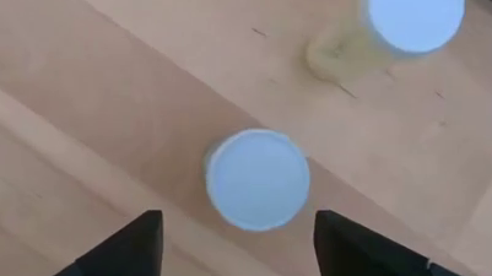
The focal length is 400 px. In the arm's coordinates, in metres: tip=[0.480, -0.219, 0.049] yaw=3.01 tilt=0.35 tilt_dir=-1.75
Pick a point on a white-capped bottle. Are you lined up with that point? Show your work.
White-capped bottle: at (257, 179)
Going straight down, the gripper lands at: (248, 226)
Gap right in the image ≈ 0.000 m
Gap up in the image ≈ 0.013 m
Image right, in the arm's axes = (cos(yaw), sin(yaw)) = (cos(3.01), sin(3.01)) = (-0.991, 0.131)
Image up, in the arm's axes = (-sin(yaw), cos(yaw)) = (-0.131, -0.991)
Move = gap right · image right + gap up · image up = 0.000 · (-0.991, 0.131) + 0.013 · (-0.131, -0.991) = (-0.002, -0.013) m
New position = tip + move = (0.480, -0.219) + (-0.002, -0.013) = (0.478, -0.232) m
Length of the move = √((-0.002)² + (-0.013)²) = 0.013 m
Lined up (within 0.02 m)? 0.013 < 0.02, so yes
